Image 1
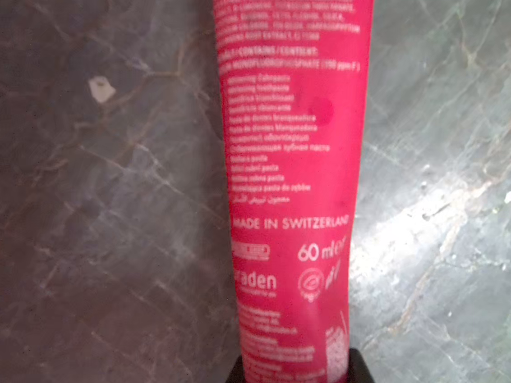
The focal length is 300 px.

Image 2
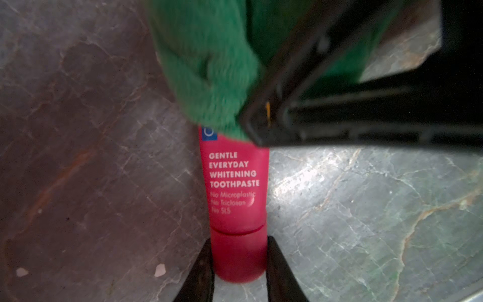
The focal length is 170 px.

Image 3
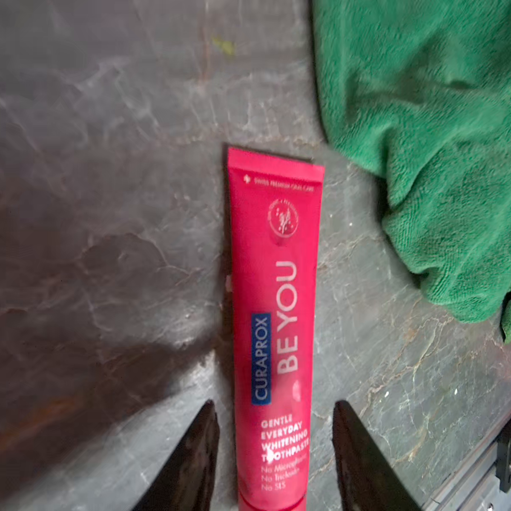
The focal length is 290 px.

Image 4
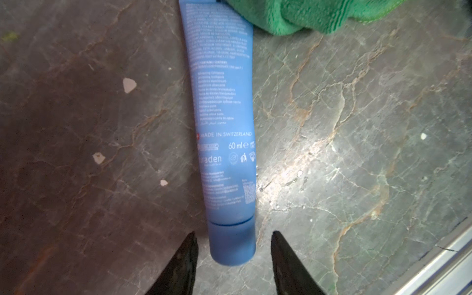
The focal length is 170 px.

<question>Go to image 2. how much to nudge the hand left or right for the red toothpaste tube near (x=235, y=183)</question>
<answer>0.002 m to the left</answer>
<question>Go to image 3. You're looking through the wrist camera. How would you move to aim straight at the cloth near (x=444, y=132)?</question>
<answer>0.075 m to the right and 0.075 m up</answer>
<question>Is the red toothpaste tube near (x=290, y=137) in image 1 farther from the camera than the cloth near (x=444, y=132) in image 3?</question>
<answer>no</answer>
